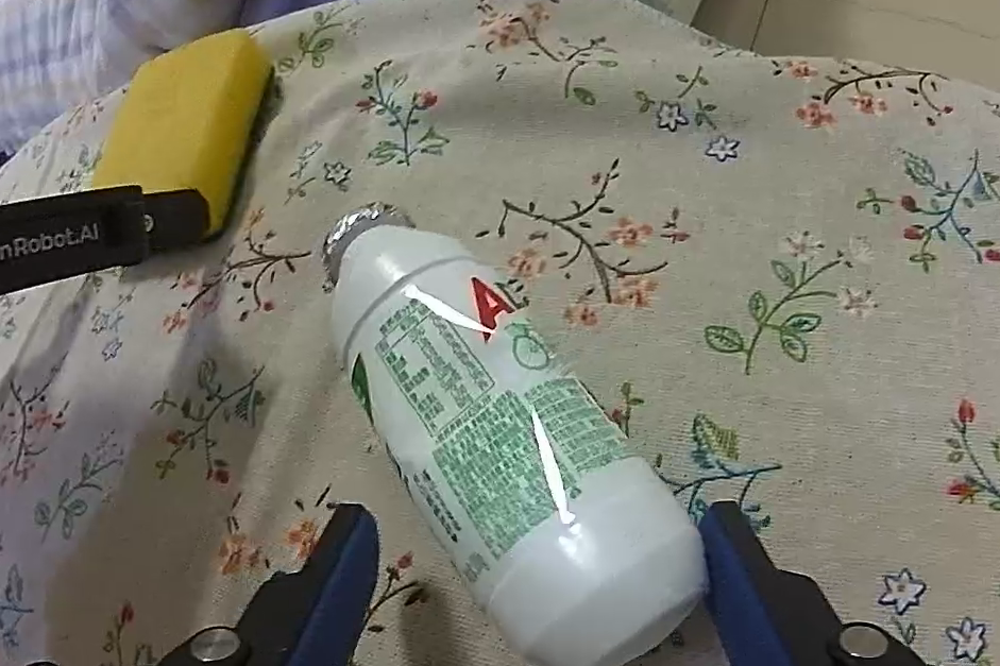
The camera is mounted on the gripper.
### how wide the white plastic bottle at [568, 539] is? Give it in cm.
3.6cm

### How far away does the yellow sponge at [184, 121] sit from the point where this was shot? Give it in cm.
19.8cm

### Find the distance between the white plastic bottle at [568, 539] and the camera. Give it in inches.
3.9in

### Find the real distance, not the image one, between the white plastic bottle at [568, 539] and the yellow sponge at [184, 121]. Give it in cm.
19.8cm

